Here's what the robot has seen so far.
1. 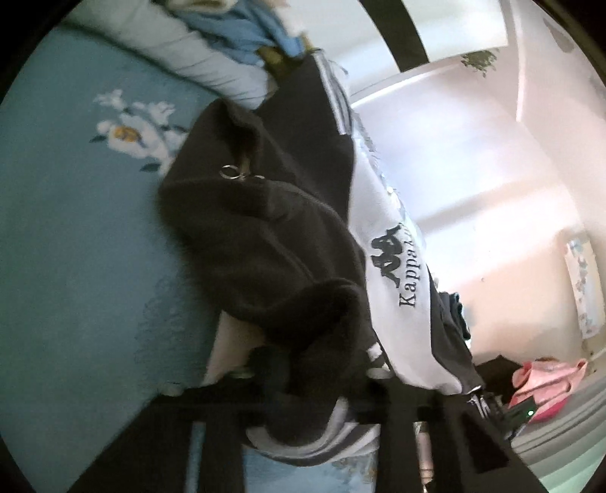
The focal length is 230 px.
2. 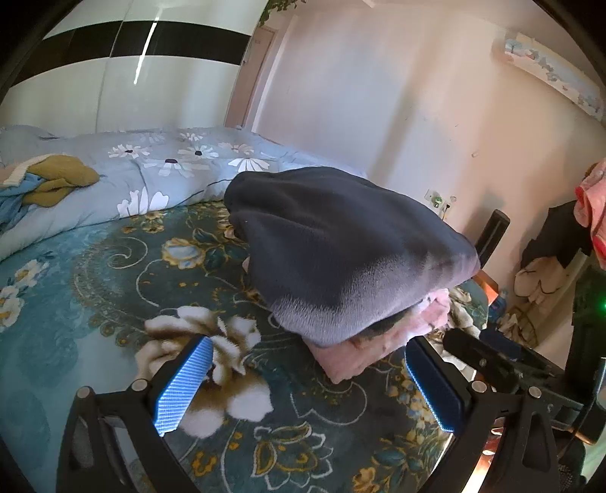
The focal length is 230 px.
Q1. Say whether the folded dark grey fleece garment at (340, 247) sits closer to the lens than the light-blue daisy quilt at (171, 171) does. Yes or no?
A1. yes

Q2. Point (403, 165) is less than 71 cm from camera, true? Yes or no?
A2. no

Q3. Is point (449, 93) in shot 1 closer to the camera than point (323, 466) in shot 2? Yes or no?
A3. no

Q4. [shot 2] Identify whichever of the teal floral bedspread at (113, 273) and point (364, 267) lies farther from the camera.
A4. the teal floral bedspread at (113, 273)

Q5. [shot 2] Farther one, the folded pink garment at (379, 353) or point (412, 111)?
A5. point (412, 111)

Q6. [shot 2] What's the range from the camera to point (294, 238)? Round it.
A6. 16 cm

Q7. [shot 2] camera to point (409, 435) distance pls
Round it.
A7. 21 cm

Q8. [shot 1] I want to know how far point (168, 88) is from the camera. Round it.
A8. 16 cm

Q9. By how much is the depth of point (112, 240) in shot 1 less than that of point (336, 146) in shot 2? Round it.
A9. 203 cm

